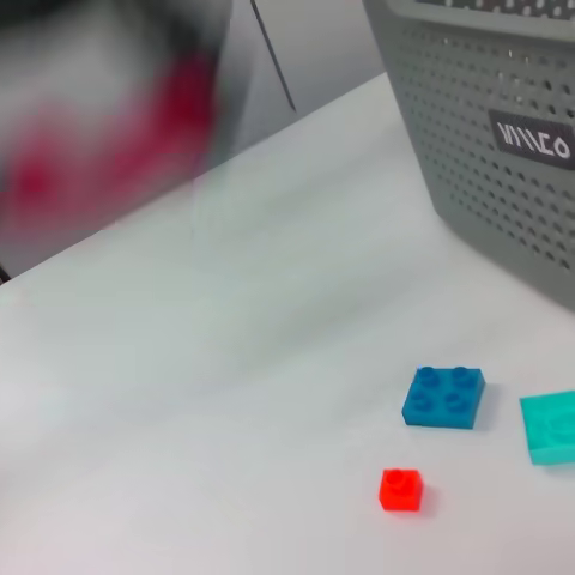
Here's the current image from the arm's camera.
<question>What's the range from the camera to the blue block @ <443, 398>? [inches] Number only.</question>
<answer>13.6</answer>
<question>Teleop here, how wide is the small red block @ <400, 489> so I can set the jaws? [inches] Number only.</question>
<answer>0.7</answer>
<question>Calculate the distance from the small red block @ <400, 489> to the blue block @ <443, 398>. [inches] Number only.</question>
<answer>2.1</answer>
